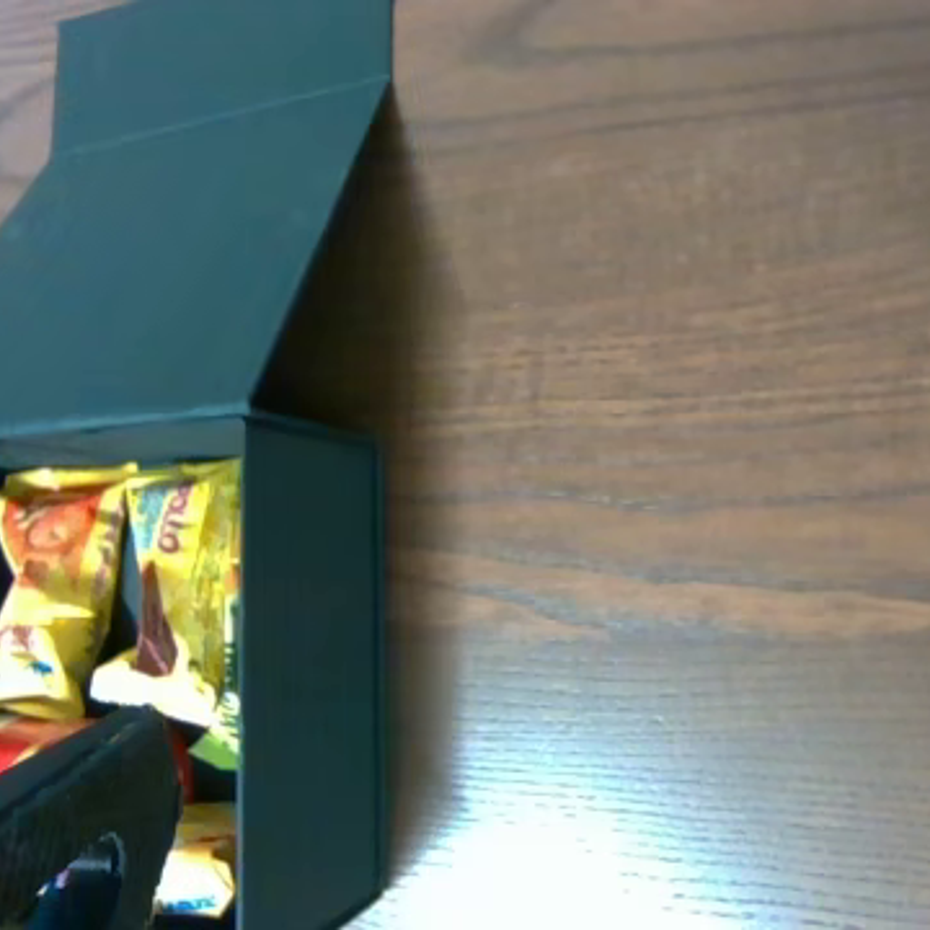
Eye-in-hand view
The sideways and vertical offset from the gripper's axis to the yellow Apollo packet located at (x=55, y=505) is 226 millimeters to the left and 98 millimeters down.
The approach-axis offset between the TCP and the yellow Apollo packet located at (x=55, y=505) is 250 millimeters.
